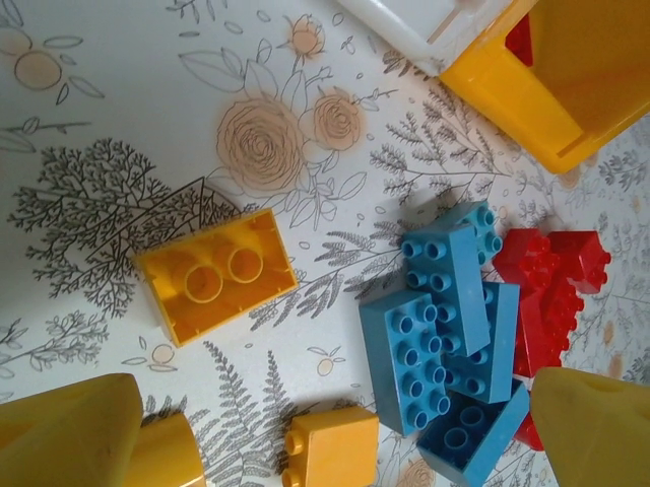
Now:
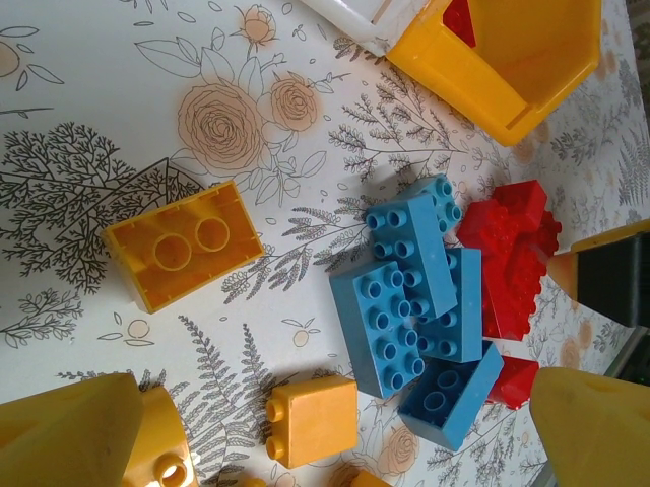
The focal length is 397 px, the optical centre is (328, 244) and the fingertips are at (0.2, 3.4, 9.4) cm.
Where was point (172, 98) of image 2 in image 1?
[212, 114]
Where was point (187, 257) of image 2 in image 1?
[218, 289]
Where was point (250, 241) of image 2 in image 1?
[283, 273]
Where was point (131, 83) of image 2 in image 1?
[172, 97]
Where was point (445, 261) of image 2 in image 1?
[481, 296]
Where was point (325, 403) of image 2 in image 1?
[346, 438]
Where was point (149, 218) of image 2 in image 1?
[183, 246]
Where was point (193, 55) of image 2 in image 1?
[237, 68]
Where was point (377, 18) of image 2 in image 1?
[434, 38]
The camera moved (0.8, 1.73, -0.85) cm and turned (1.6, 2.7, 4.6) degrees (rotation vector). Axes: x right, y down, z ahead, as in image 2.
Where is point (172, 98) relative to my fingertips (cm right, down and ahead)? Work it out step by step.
Same point in image 1: (212, 114)
Lens distortion: small
With the camera's turn undone = (212, 114) rotated by (-1.6, -2.7, -4.6) degrees = (183, 135)
Shift in y = 135 − 98 = 37 px
Pixels from centre = 135 − 244 = -109 px
Depth = (focal length × move down − pixels from centre × move ahead) / shift = (397 × 1.73 − (-109) × (-0.85)) / 37 = (686.81 − 92.65) / 37 = 594.16 / 37 = 16.1 cm
Right of the camera = (x − centre x) × depth / focal length = (172 − 328) × 16.1 / 397 = -6.3 cm
Down from the camera = (y − centre y) × depth / focal length = (98 − 244) × 16.1 / 397 = -5.9 cm
Offset = (right, down, depth) − fingertips = (-6.3, -5.9, 16.1) − (0.2, 3.4, 9.4) = (-6.5, -9.3, 6.7) cm
If I closed now, would that point be between the fingertips? no
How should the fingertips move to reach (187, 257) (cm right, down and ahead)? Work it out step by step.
Same point in image 1: (218, 289)
Lens distortion: small
With the camera's turn undone = (218, 289) rotated by (-1.6, -2.7, -4.6) degrees = (202, 311)
Shift in y = 311 − 257 = 54 px
Pixels from centre = 311 − 244 = 67 px
Depth = (focal length × move down − pixels from centre × move ahead) / shift = (397 × 1.73 − 67 × (-0.85)) / 54 = (686.81 − (-56.95)) / 54 = 743.76 / 54 = 13.8 cm
Right of the camera = (x − centre x) × depth / focal length = (187 − 328) × 13.8 / 397 = -4.9 cm
Down from the camera = (y − centre y) × depth / focal length = (257 − 244) × 13.8 / 397 = 0.5 cm
Offset = (right, down, depth) − fingertips = (-4.9, 0.5, 13.8) − (0.2, 3.4, 9.4) = (-5.1, -2.9, 4.4) cm
If I closed now, would that point be between the fingertips? no
